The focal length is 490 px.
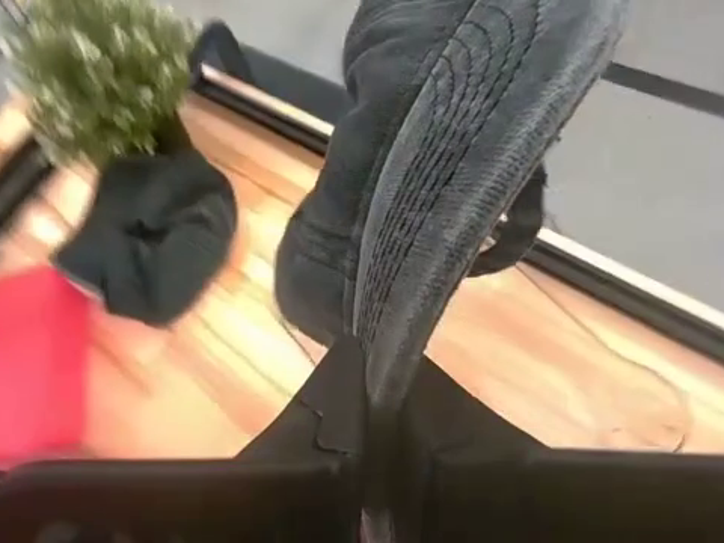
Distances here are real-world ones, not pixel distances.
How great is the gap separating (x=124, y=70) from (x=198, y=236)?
0.169 meters

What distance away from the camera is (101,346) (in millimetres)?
499

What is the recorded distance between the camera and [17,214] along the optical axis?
23.41 inches

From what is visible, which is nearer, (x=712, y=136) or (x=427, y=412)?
(x=427, y=412)

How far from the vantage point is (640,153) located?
1.471m

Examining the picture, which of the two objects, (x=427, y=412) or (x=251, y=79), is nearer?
(x=427, y=412)

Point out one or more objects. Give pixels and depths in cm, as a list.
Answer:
- dark hat [445,166]: 10.8 cm

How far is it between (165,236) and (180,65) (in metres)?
0.172

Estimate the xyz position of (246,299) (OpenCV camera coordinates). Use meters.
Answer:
(-0.119, 0.029, 0.493)

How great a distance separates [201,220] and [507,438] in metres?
0.485

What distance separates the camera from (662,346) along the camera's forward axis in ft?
1.367

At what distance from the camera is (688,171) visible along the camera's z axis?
142.7 centimetres

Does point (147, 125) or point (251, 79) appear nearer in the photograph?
point (147, 125)

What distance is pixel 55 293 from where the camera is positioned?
46.2cm

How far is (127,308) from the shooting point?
0.464m

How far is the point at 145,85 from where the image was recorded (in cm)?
43.7

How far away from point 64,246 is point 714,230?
1503 millimetres

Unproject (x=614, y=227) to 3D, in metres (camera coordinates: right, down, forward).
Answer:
(0.685, -0.121, 1.394)
